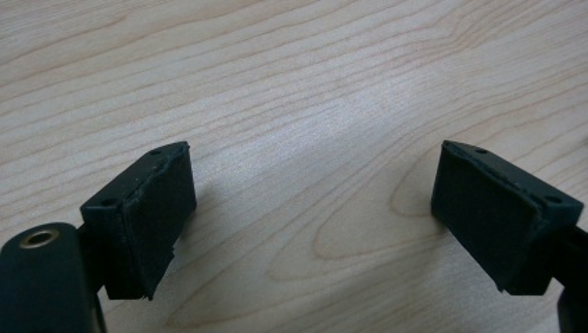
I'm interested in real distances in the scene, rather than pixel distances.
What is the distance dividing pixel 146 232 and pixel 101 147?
0.202ft

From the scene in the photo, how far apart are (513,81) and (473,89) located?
0.060 ft

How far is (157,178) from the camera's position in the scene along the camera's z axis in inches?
2.76

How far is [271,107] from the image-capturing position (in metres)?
0.12

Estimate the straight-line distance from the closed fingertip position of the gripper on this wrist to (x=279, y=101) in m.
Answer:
0.03

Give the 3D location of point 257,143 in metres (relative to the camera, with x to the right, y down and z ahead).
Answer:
(-0.013, -0.008, 0.110)

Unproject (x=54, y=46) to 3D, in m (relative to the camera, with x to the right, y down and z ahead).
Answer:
(-0.102, -0.051, 0.127)

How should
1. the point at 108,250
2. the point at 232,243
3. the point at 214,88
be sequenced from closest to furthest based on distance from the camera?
the point at 108,250 → the point at 232,243 → the point at 214,88

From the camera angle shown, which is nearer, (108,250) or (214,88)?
(108,250)

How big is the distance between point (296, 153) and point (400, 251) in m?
0.05

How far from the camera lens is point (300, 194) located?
102 millimetres

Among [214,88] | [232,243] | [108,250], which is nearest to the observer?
[108,250]

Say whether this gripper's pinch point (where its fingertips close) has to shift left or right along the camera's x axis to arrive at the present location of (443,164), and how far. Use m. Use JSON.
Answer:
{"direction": "right", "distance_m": 0.033}

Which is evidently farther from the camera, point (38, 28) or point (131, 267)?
point (38, 28)

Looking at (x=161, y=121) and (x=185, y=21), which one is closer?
(x=161, y=121)

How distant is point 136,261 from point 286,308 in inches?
1.80

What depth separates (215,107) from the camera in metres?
0.12

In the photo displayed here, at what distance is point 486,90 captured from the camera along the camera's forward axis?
0.12 meters

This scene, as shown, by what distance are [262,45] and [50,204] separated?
3.88 inches

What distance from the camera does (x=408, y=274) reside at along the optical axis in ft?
0.30

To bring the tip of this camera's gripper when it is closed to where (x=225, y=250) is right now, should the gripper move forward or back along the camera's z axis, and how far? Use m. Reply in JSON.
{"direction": "back", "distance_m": 0.017}

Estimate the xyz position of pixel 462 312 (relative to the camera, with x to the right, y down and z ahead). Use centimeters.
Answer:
(4.9, 4.3, 8.8)

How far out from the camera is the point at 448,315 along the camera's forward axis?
87 millimetres

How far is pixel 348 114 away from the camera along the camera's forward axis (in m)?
0.12

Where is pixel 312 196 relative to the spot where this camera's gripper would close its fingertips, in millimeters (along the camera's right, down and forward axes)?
(-4, 8, -10)

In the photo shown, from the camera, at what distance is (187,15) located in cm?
13.6
